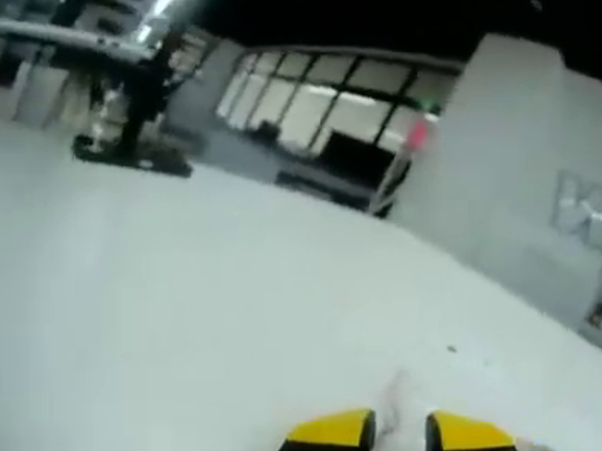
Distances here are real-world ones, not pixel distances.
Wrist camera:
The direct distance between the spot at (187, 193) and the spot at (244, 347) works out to 26 cm.
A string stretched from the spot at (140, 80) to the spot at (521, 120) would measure 341 cm.
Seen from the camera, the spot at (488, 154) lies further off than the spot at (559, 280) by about 65 cm.
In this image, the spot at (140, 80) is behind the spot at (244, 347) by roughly 33 cm.
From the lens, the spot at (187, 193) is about 38 cm away.
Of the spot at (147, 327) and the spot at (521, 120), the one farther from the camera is the spot at (521, 120).
